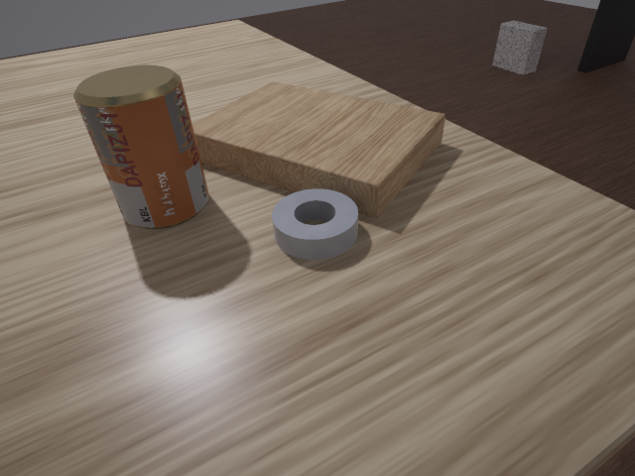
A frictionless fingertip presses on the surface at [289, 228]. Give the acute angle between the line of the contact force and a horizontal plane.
89°
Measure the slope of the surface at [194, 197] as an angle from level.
90°
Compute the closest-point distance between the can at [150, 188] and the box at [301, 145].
0.03m
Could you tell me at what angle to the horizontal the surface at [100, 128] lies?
90°
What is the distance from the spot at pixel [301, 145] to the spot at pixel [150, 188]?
0.14m
